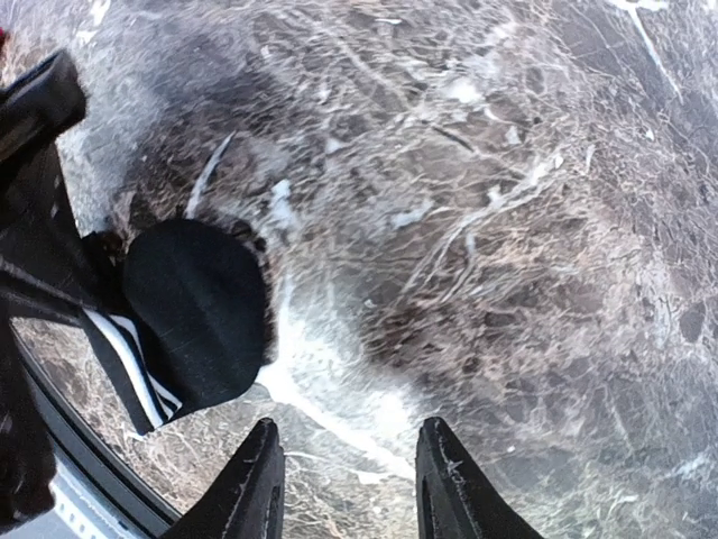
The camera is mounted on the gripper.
Given the spot at pixel (x=665, y=247) and the spot at pixel (x=359, y=505), the farther one from the lens is the spot at pixel (x=359, y=505).
Given the spot at pixel (x=217, y=154) and the spot at pixel (x=592, y=202), the farther one from the lens is the spot at pixel (x=217, y=154).
Given the spot at pixel (x=518, y=375) and the spot at pixel (x=111, y=256), the farther one from the lens is the spot at pixel (x=111, y=256).
The depth of the spot at pixel (x=617, y=493) is 126 mm.
The direct distance between the spot at pixel (x=617, y=493) and the spot at pixel (x=359, y=505) works out to 122 mm.
From the spot at pixel (x=111, y=256) to the spot at pixel (x=518, y=375) it is 185 mm.
